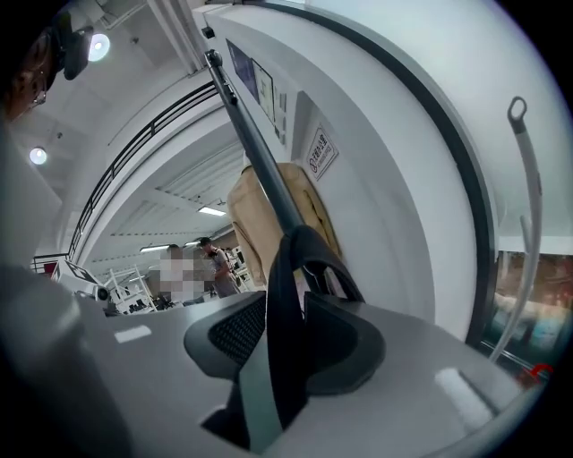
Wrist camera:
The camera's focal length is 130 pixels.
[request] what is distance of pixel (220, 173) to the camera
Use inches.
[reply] approx. 126.5 in
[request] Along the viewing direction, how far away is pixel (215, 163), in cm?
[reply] approx. 274.5 cm
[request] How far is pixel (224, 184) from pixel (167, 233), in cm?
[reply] approx. 304.6 cm
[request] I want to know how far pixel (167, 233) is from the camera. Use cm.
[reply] approx. 420.8 cm
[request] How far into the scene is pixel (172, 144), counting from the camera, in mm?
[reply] approx. 1589 mm
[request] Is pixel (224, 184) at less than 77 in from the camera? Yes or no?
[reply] no
